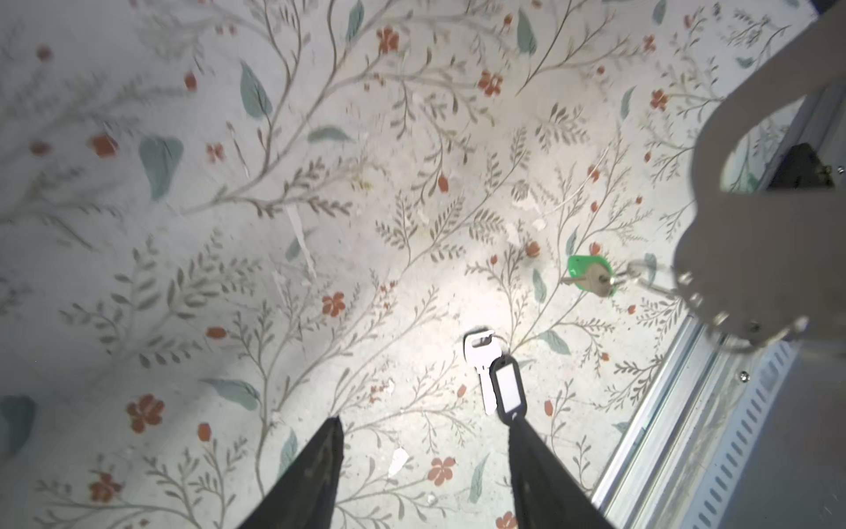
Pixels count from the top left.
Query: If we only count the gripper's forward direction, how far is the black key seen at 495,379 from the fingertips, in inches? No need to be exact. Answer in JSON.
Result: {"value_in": 3}
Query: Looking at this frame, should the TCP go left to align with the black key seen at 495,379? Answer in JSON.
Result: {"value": false}
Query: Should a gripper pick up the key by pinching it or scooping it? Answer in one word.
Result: Pinching
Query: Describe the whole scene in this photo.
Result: A camera on a gripper looks down at a pale surface printed with leafy vines and small reddish flowers. A key with a black-edged head lies on it between the dark gripper fingers, and there is a small green item further off. On the right are a blurry grey metallic-looking part and a metal frame along the edge of the surface.
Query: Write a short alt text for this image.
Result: Gripper fingers near a key on a floral-patterned surface.
